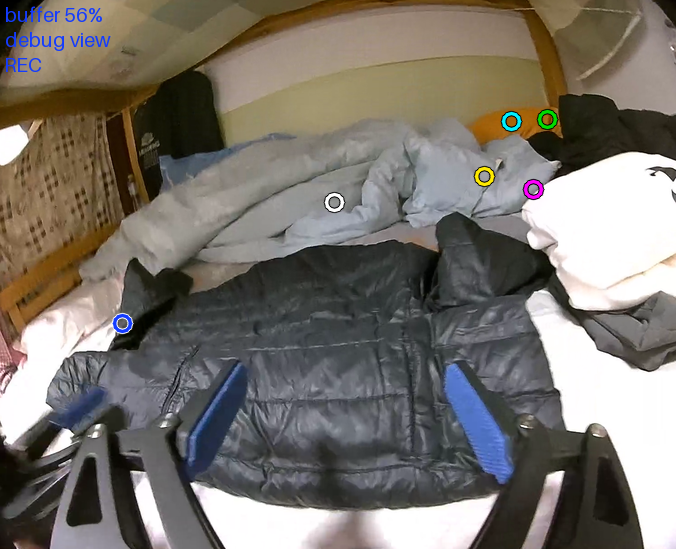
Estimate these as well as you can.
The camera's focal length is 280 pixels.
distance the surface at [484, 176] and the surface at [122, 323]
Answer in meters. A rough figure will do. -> 0.82
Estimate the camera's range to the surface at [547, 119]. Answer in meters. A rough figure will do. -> 0.66
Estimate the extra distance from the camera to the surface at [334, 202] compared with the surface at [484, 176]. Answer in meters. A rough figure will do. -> 0.13
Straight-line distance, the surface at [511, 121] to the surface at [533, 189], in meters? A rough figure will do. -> 0.43
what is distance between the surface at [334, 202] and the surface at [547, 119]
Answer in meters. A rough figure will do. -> 0.82
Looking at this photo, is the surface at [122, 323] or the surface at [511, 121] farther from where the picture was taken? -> surface at [511, 121]
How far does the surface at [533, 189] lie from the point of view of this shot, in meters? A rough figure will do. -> 0.50
